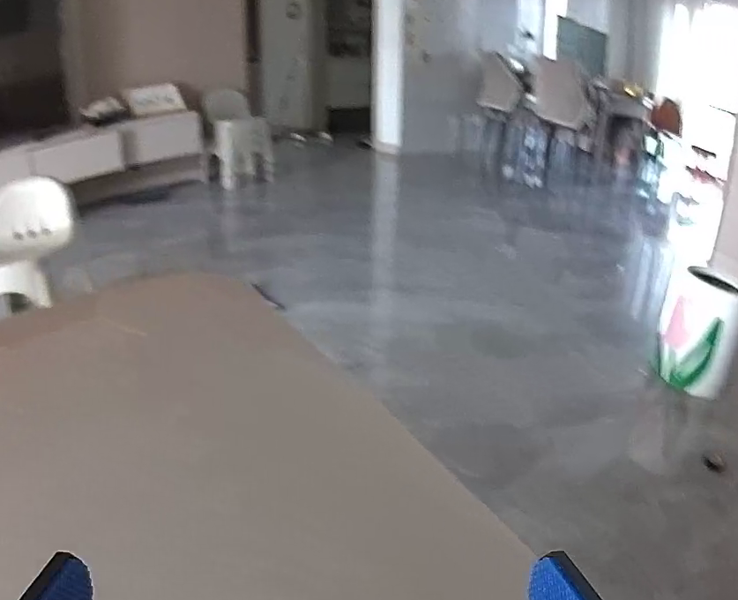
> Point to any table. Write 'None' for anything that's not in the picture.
145,494
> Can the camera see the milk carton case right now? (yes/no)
No
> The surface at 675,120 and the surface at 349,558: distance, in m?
Roughly 5.78 meters
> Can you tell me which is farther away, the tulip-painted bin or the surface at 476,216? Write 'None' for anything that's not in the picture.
The surface at 476,216
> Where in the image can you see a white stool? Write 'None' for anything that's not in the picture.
22,246
